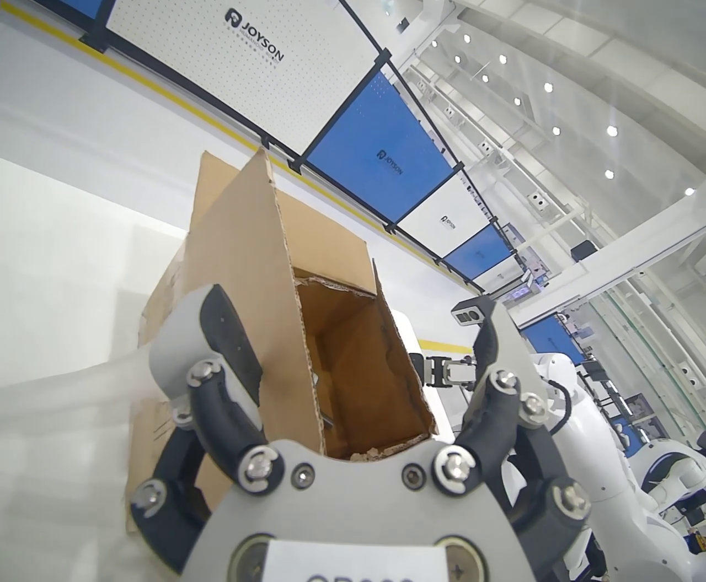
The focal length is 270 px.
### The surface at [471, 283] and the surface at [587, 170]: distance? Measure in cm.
roughly 520.6 centimeters

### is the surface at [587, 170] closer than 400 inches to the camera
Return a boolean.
True

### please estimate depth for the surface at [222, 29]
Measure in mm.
The depth is 1498 millimeters.

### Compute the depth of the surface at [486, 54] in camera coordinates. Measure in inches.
284.8 inches.

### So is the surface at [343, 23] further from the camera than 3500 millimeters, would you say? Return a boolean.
False

